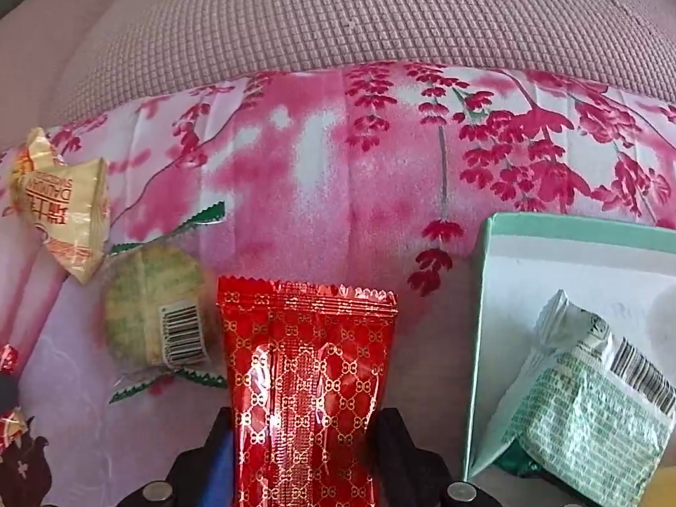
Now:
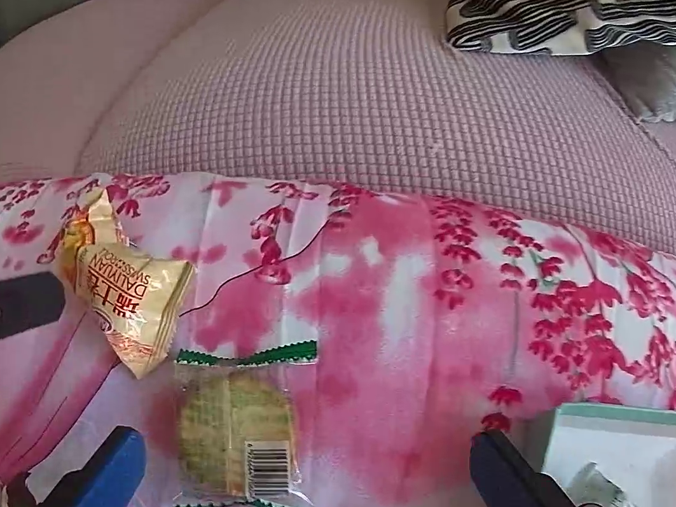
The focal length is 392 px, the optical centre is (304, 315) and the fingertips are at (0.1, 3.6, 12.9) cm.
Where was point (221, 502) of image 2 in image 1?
[149, 378]
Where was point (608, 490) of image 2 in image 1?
[584, 320]
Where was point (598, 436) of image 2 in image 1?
[566, 269]
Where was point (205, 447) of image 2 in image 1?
[127, 323]
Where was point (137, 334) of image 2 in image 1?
[72, 237]
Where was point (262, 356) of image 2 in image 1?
[179, 229]
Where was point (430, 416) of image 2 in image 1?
[354, 260]
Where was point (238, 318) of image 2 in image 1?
[162, 206]
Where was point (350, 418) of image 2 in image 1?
[269, 271]
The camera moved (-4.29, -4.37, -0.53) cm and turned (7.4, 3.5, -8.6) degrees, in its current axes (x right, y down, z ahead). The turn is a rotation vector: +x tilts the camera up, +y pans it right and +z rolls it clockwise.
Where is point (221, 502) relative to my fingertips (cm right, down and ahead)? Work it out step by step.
Same point in image 1: (149, 378)
Lens distortion: large, but it mostly cancels out here
Without the rotation = (149, 378) rotated by (-7.4, -3.5, 8.6) degrees = (104, 406)
Parallax in x = 104 - 221 = -117 px
Pixels from centre = 104 - 304 = -200 px
Depth = (focal length * move right - pixels from centre * move ahead) / parallax = (392 * (-4.29) - (-200) * (-0.53)) / (-117) = (-1681.68 - 106) / (-117) = -1787.68 / (-117) = 15.3 cm
Right of the camera: about -3.6 cm
Down from the camera: about 8.1 cm
Offset = (right, down, depth) - fingertips = (-3.6, 8.1, 15.3) - (0.1, 3.6, 12.9) = (-3.7, 4.5, 2.4) cm
Would the fingertips close on that exact spot? no
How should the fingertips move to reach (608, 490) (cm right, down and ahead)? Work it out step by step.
Same point in image 1: (584, 320)
Lens distortion: too large to triangulate
Depth: about 11.2 cm
Right of the camera: about 12.5 cm
Down from the camera: about 7.1 cm
Offset = (right, down, depth) - fingertips = (12.5, 7.1, 11.2) - (0.1, 3.6, 12.9) = (12.4, 3.5, -1.7) cm
Would the fingertips close on that exact spot? no
